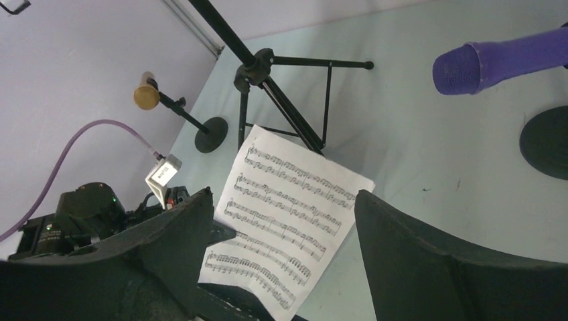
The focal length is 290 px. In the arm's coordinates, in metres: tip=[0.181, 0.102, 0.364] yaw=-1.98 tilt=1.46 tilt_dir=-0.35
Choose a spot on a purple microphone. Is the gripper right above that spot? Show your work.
Purple microphone: at (481, 63)
Going straight down, the gripper lands at: (409, 284)
Offset right in the picture ~ 0.135 m
Offset up in the picture ~ 0.143 m
Picture right, in the arm's axes = (cos(yaw), sin(yaw)) = (cos(-1.98), sin(-1.98)) = (-0.398, -0.917)
Picture up, in the arm's axes = (-sin(yaw), cos(yaw)) = (0.917, -0.398)
Move = offset right * picture right + offset up * picture up = 0.135 * (-0.398, -0.917) + 0.143 * (0.917, -0.398) = (0.077, -0.181) m
Target = tip + move = (0.181, 0.102) + (0.077, -0.181) = (0.258, -0.079) m
Length of the move = sqrt(0.077**2 + (-0.181)**2) = 0.197 m
Lined up (within 0.02 m)? 0.197 >= 0.02, so no
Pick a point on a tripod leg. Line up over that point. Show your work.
Tripod leg: at (278, 60)
Going straight down, the gripper lands at: (409, 284)
Offset right in the picture ~ -0.091 m
Offset up in the picture ~ 0.307 m
Picture right, in the arm's axes = (cos(yaw), sin(yaw)) = (cos(-1.98), sin(-1.98)) = (-0.398, -0.917)
Picture up, in the arm's axes = (-sin(yaw), cos(yaw)) = (0.917, -0.398)
Move = offset right * picture right + offset up * picture up = -0.091 * (-0.398, -0.917) + 0.307 * (0.917, -0.398) = (0.318, -0.039) m
Target = tip + move = (0.181, 0.102) + (0.318, -0.039) = (0.499, 0.063) m
Length of the move = sqrt(0.318**2 + (-0.039)**2) = 0.320 m
Already lined up (within 0.02 m)? 0.320 >= 0.02, so no
